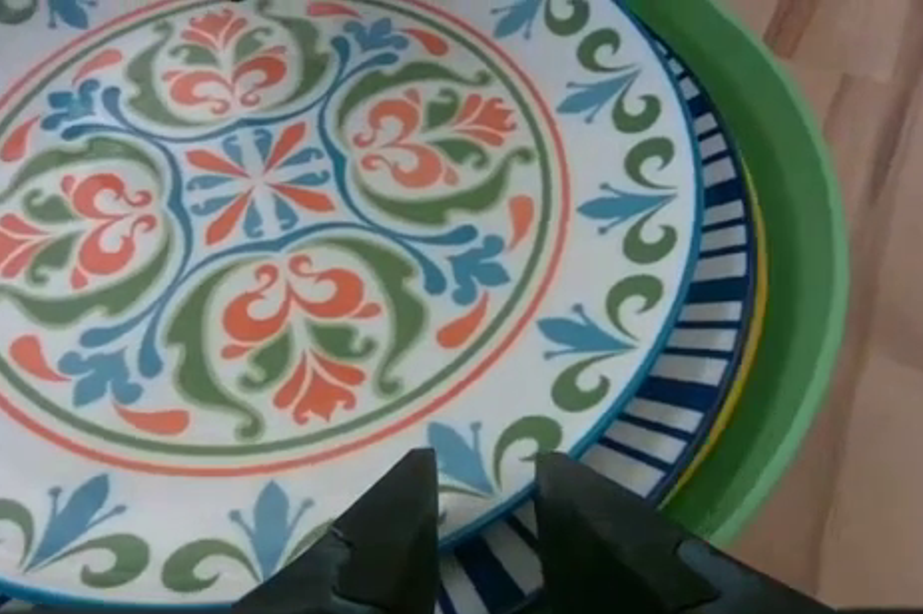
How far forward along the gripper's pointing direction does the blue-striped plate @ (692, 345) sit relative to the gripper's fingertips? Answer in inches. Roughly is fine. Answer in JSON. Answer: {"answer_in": 1}
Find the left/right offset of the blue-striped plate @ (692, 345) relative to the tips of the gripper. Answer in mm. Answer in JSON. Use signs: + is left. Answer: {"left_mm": -42}
